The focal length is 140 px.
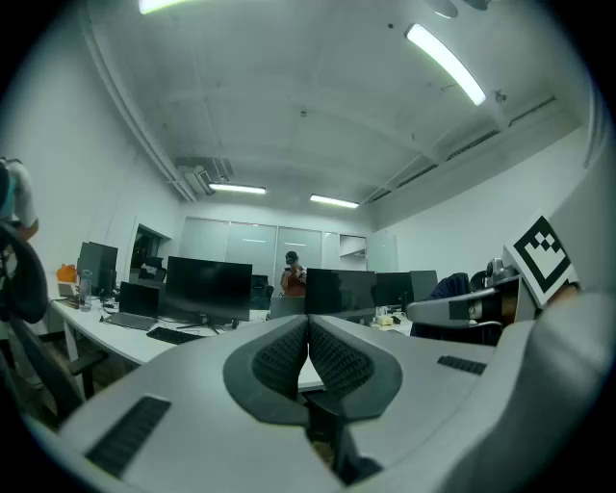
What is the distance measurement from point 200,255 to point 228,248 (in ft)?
2.537

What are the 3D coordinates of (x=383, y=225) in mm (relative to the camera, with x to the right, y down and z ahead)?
(2430, -561, 4326)

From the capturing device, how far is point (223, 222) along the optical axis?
365.2cm

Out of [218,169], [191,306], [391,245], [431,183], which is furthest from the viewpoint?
[391,245]

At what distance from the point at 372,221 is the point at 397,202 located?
1180mm

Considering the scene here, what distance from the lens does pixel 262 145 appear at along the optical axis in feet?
9.212

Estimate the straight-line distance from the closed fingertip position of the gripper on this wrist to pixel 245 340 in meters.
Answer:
0.061

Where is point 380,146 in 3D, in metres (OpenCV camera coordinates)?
(1.589, -2.091, 2.629)

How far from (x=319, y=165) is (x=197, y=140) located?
286.4 centimetres

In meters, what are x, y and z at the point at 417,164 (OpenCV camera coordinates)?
(2.718, -1.960, 2.845)

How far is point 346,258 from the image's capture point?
4398 mm

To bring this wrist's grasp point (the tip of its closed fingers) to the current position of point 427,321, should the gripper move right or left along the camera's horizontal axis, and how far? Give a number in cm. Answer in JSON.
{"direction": "right", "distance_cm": 12.6}

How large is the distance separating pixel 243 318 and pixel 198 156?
154.35 inches

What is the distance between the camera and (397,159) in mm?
2884

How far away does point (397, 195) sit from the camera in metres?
3.864

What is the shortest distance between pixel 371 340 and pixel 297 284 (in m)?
2.240

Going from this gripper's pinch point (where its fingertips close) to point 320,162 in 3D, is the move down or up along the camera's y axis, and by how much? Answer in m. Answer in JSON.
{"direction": "up", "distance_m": 2.039}

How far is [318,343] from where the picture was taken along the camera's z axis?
0.300ft

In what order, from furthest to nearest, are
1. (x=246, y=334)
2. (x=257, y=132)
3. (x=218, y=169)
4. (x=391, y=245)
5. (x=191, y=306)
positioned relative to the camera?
1. (x=391, y=245)
2. (x=218, y=169)
3. (x=257, y=132)
4. (x=191, y=306)
5. (x=246, y=334)

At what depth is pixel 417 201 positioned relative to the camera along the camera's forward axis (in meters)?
3.205

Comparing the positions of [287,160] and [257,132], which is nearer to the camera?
[257,132]

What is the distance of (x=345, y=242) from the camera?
4.481 meters

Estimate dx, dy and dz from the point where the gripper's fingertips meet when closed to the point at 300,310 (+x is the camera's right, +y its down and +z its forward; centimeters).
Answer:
(-5.7, 46.9, 96.5)

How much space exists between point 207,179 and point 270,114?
89.54 inches

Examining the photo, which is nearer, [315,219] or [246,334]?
[246,334]

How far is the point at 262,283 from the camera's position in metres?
2.070

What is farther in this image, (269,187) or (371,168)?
(269,187)
